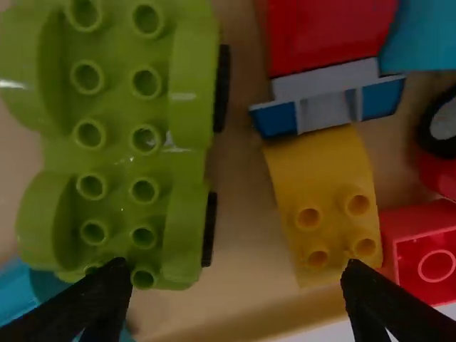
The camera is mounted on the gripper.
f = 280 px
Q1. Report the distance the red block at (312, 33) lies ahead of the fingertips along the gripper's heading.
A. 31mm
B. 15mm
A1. B

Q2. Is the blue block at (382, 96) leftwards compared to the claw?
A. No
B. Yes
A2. A

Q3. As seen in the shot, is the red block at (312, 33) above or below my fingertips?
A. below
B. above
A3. B

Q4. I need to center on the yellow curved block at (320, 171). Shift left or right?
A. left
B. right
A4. B

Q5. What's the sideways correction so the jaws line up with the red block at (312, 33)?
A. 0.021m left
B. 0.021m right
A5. B

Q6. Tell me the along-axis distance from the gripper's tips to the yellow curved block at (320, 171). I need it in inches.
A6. 0.4in

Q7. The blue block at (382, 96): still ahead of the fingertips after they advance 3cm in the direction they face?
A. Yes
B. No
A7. B

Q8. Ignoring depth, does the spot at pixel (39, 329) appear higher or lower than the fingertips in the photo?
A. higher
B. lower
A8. B

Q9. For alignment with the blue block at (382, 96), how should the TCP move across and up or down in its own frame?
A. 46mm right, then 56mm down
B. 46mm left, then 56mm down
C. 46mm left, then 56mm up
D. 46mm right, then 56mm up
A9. D

